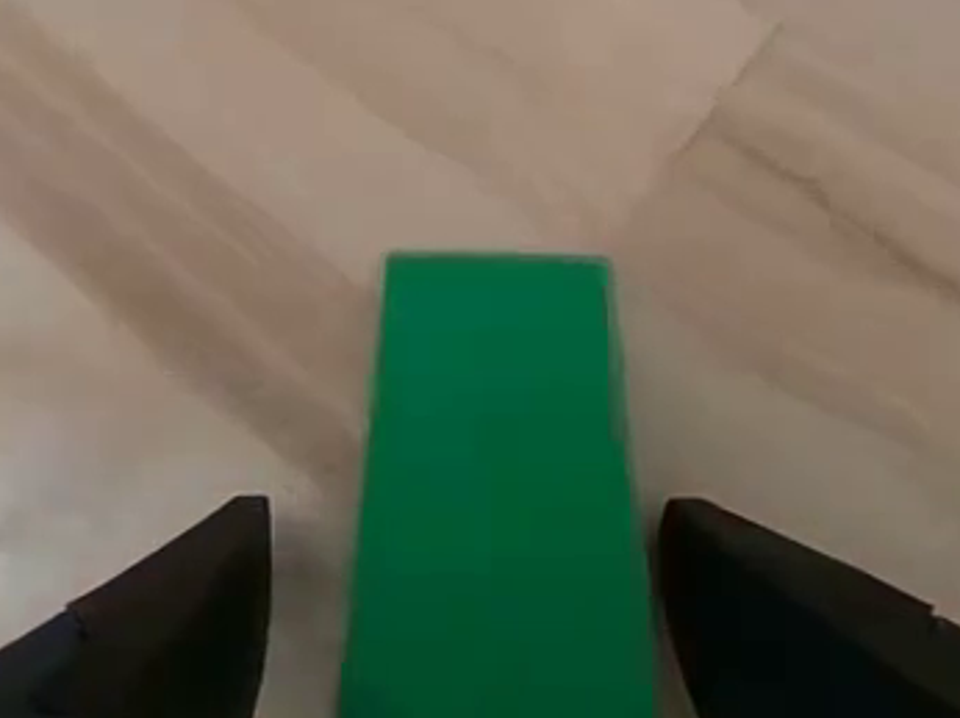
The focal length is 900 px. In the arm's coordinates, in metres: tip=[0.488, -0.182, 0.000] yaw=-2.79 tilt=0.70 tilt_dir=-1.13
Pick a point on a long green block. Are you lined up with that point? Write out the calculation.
Long green block: pixel (495, 442)
Where the gripper would land, going straight down: (476, 550)
Error right in the image ≈ 0.003 m
Error up in the image ≈ 0.011 m
Image right, in the arm's axes = (cos(yaw), sin(yaw)) = (cos(-2.79), sin(-2.79)) = (-0.939, -0.344)
Image up, in the arm's axes = (-sin(yaw), cos(yaw)) = (0.344, -0.939)
Move = error right × image right + error up × image up = 0.003 × (-0.939, -0.344) + 0.011 × (0.344, -0.939) = (0.001, -0.011) m
New position = tip + move = (0.488, -0.182) + (0.001, -0.011) = (0.489, -0.193) m
Length of the move = √(0.001² + (-0.011)²) = 0.011 m
Lined up (within 0.02 m)? 0.011 < 0.02, so yes
